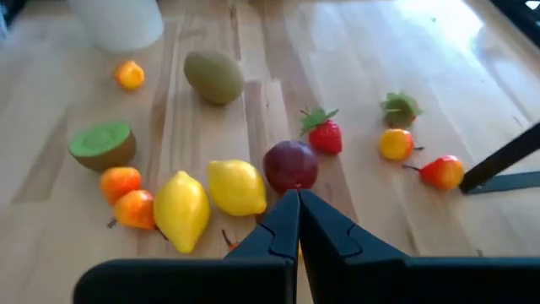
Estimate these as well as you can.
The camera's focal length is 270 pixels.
Q: Does the width of the lemon at (x=234, y=178) exceed 5.9 cm? Answer yes or no.
A: No
Q: Would you say the small yellow fruit at (x=396, y=143) is wider than 1 cm? Answer yes or no.
A: Yes
Q: When you look at this picture and think about how far things are from the camera, which would you say is nearer, the lemon at (x=234, y=178) or the orange at (x=130, y=72)?
A: The lemon
